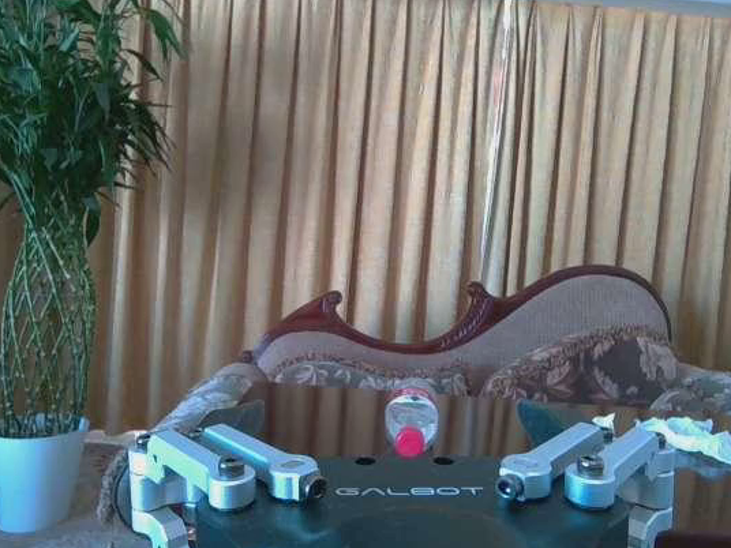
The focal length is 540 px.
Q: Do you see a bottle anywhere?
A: yes
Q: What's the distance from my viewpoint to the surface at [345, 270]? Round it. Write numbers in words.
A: two hundred sixty-three centimetres
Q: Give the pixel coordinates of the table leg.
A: not in the image
